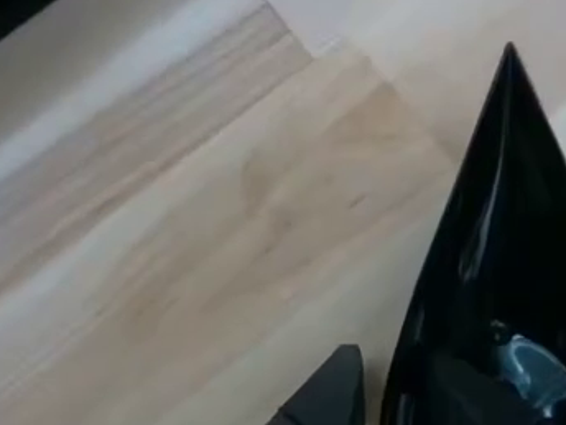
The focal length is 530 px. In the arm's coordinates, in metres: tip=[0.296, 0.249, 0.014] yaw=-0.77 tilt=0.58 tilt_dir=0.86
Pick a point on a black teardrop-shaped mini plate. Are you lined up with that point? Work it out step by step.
Black teardrop-shaped mini plate: pixel (527, 257)
Where the gripper would land: (399, 371)
Gap right in the image ≈ 0.022 m
Gap up in the image ≈ 0.019 m
Image right, in the arm's axes = (cos(yaw), sin(yaw)) = (cos(-0.77), sin(-0.77)) = (0.718, -0.696)
Image up, in the arm's axes = (-sin(yaw), cos(yaw)) = (0.696, 0.718)
Move = gap right × image right + gap up × image up = 0.022 × (0.718, -0.696) + 0.019 × (0.696, 0.718) = (0.029, -0.002) m
Target = tip + move = (0.296, 0.249) + (0.029, -0.002) = (0.325, 0.247) m
Length of the move = √(0.029² + (-0.002)²) = 0.029 m
Lined up (within 0.02 m)? 0.029 ≥ 0.02, so no
